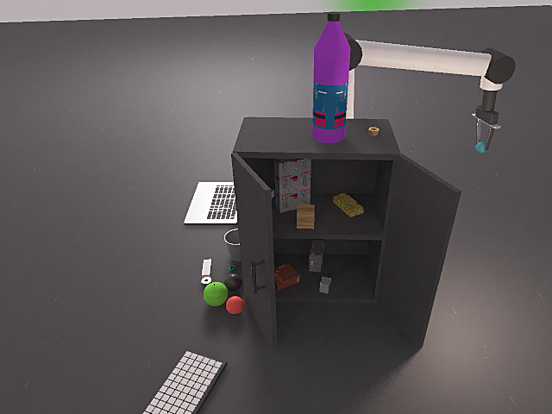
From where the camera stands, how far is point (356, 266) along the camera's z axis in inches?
59.28

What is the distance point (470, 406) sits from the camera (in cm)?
108.4

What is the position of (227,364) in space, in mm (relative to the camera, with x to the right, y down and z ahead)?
(-134, 435, 1219)

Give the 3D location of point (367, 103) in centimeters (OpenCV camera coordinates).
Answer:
(60.2, -68.1, 282.7)

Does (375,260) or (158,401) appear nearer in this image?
(158,401)

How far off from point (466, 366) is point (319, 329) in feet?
1.390

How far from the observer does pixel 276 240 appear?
1.548 meters

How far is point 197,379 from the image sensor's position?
1173 mm

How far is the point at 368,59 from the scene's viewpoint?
128.4cm

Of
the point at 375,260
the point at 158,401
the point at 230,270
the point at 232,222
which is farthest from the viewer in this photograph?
the point at 232,222

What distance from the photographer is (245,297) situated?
1.390m

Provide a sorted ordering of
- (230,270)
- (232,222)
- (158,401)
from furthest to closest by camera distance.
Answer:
(232,222) > (230,270) > (158,401)

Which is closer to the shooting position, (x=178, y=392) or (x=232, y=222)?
(x=178, y=392)

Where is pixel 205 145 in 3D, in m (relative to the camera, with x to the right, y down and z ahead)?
(-0.372, -0.329, 2.358)

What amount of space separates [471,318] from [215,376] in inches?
30.97

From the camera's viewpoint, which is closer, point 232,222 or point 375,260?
point 375,260

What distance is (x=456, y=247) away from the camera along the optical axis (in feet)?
5.255

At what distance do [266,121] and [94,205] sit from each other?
39.42 inches

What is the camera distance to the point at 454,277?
1.470m

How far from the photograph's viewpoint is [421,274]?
3.697 feet

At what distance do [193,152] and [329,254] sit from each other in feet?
3.461

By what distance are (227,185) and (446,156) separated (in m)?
1.125

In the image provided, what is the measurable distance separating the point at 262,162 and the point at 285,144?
24.5 centimetres
